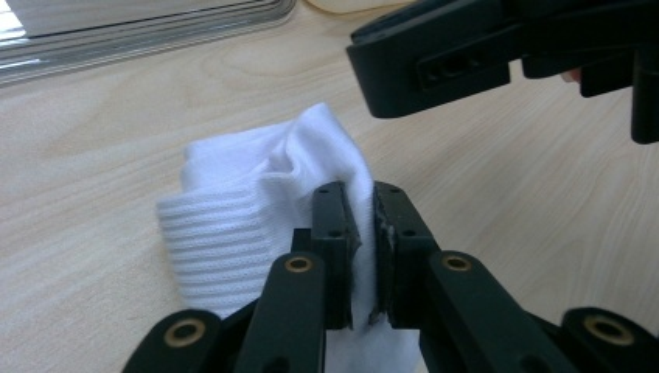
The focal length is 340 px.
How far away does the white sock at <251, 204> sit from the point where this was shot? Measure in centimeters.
8.8 cm
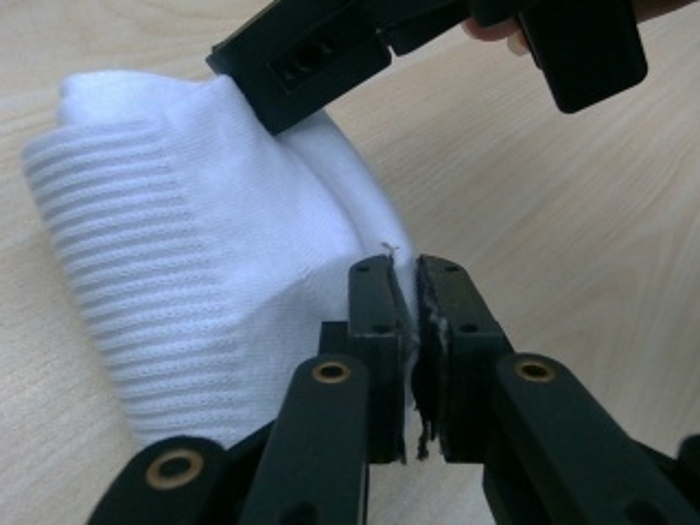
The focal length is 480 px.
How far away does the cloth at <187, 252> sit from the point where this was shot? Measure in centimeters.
8.3 cm
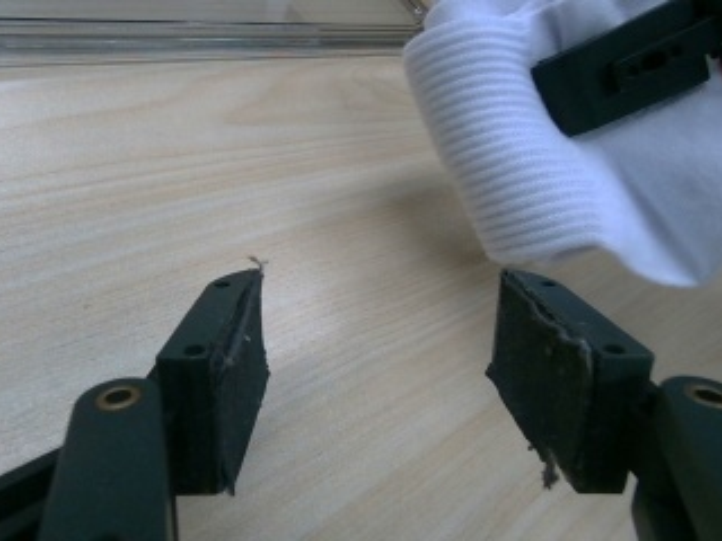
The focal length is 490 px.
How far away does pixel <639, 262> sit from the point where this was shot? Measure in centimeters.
13.9 cm
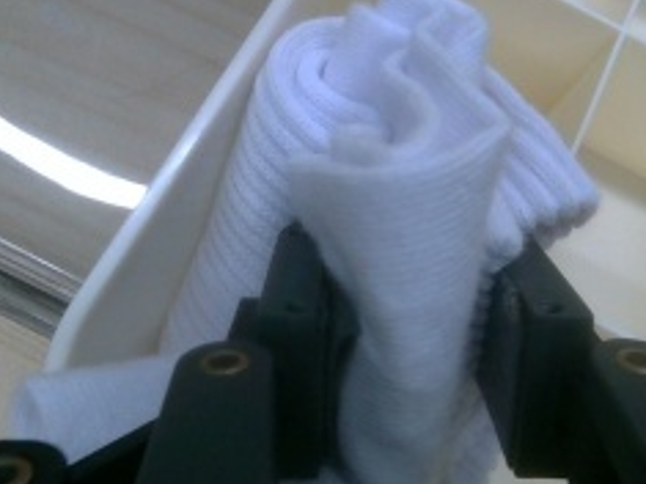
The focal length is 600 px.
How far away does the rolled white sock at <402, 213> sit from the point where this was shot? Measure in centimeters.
7.4 cm
